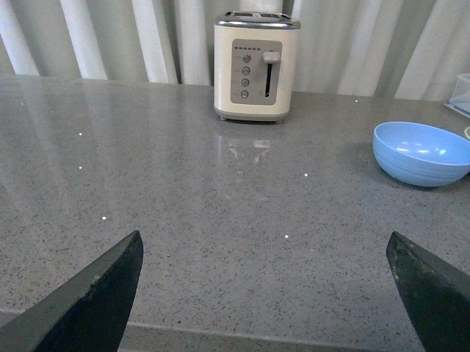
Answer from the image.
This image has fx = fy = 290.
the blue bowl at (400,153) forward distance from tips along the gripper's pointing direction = 25.9 centimetres
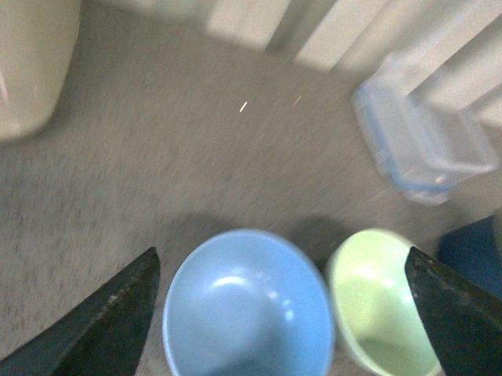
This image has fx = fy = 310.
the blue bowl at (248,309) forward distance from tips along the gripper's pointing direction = 12.8 centimetres
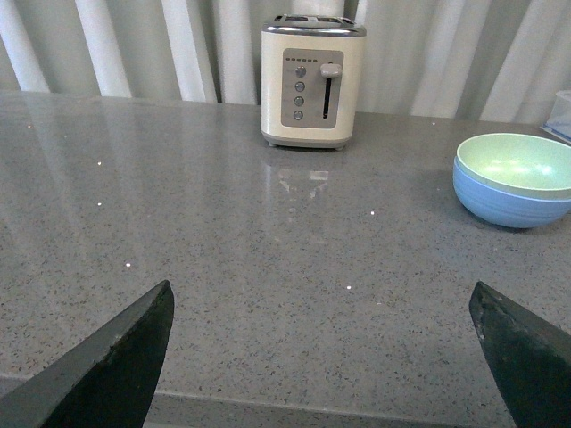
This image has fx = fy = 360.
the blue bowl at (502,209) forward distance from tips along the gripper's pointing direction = 25.0 centimetres
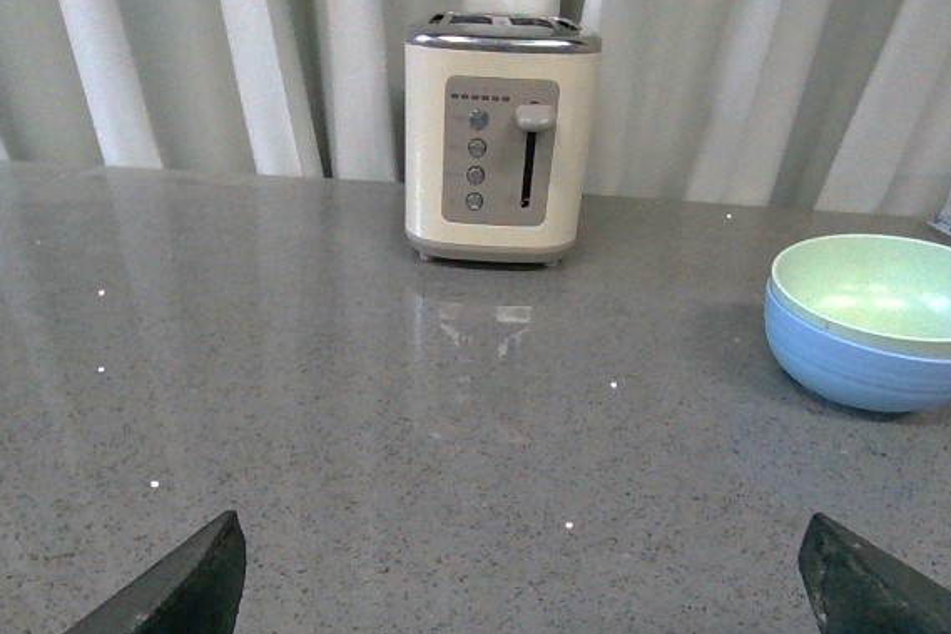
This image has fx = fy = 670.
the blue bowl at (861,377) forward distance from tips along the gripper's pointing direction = 24.9 centimetres
